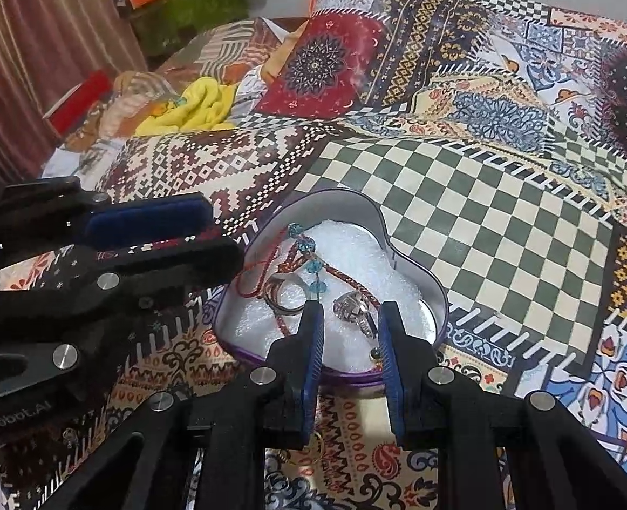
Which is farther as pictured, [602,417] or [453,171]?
[453,171]

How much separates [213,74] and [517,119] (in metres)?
0.794

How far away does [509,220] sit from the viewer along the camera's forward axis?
170mm

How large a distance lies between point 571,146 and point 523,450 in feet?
0.901

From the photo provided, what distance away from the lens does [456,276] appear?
0.548 feet

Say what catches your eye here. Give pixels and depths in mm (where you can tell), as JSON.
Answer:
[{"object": "silver band", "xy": [284, 295]}, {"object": "heart-shaped tin", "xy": [408, 280], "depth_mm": 149}, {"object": "patchwork bedspread", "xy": [491, 198], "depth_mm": 179}, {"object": "stone-set ring", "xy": [351, 308]}]

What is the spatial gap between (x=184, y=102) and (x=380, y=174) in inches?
18.43

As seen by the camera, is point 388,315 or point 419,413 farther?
point 388,315

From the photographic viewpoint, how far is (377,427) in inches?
5.34

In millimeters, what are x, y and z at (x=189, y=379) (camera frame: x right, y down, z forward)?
(-66, 65, 157)

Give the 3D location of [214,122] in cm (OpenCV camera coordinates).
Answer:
(-16.9, -21.6, 50.6)

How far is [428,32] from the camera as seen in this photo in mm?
390

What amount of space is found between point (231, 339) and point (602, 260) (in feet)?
0.694

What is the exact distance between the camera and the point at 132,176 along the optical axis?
271 mm

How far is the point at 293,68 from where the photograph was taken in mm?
478

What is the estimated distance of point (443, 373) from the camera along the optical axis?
0.252ft

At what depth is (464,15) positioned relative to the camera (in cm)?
39.2

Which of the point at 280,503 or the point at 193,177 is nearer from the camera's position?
the point at 280,503
